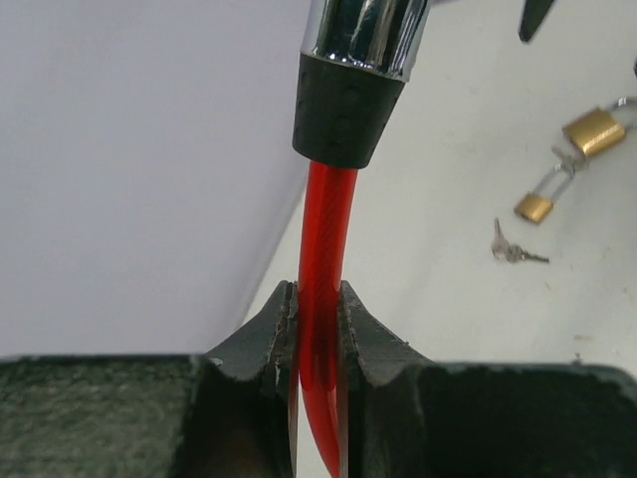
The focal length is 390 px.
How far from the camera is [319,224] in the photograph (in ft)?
0.333

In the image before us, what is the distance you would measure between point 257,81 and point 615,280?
55.9 centimetres

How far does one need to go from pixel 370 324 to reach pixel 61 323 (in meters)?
0.553

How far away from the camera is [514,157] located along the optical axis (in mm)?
470

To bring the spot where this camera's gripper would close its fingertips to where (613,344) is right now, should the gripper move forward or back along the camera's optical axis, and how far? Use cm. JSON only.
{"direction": "forward", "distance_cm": 19.1}

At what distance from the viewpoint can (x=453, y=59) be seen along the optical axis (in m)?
0.597

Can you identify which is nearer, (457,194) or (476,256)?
(476,256)

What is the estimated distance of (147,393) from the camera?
1.28 inches

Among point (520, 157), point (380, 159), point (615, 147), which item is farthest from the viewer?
point (380, 159)

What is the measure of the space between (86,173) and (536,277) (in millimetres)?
552

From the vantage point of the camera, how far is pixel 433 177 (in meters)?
0.534

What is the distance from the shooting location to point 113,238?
0.538m

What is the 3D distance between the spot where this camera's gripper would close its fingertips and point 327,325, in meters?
0.033

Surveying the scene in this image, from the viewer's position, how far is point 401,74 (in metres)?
0.081

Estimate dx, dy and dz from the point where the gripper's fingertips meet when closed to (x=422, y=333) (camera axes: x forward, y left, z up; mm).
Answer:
(308, -121, -88)

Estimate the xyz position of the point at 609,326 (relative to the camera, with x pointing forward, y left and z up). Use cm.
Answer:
(34.7, -26.1, -7.5)

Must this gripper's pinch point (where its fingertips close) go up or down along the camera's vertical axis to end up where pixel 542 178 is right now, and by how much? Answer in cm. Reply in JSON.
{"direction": "up", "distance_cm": 9.0}

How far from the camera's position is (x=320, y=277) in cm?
11.0

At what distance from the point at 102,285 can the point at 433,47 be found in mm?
628

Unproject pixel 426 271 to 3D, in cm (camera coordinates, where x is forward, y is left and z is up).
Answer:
(48.6, -13.4, -3.5)

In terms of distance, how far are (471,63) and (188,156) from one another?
44.3 centimetres

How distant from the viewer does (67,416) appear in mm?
32

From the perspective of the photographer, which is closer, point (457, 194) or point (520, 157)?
point (520, 157)

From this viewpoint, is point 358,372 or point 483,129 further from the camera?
point 483,129

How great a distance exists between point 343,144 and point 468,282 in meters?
0.401

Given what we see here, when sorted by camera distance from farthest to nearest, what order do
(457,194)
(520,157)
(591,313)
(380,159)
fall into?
(380,159) → (457,194) → (520,157) → (591,313)

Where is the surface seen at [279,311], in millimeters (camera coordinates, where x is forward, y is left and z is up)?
(109, 11, -19)
